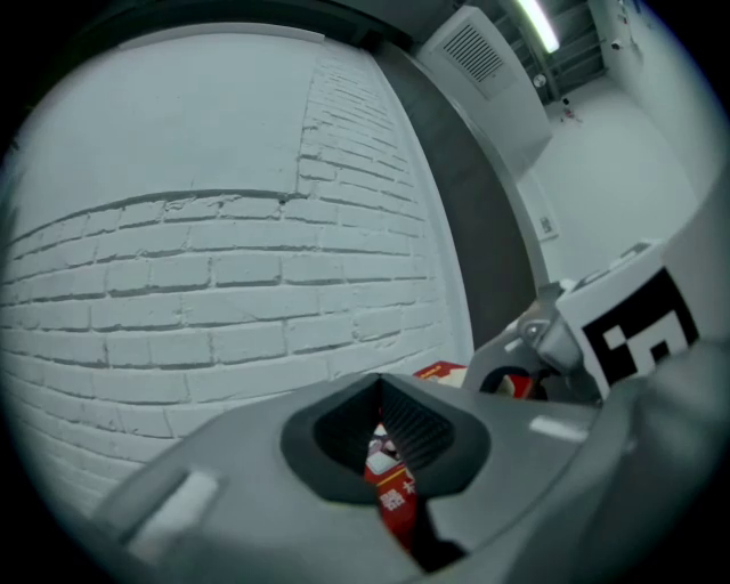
<question>How much larger is the depth of the spot at pixel (x=382, y=169) than that of the spot at pixel (x=313, y=333)? Report lengths in inches. Number only.</question>
<answer>6.4</answer>
<question>How much larger is the depth of the spot at pixel (x=405, y=275) than that of the spot at pixel (x=362, y=289)? Report lengths in inches. Number only.</question>
<answer>2.5</answer>
<question>How much larger is the depth of the spot at pixel (x=362, y=195) than that of the spot at pixel (x=221, y=329)? Report lengths in inches. Number only.</question>
<answer>7.0</answer>
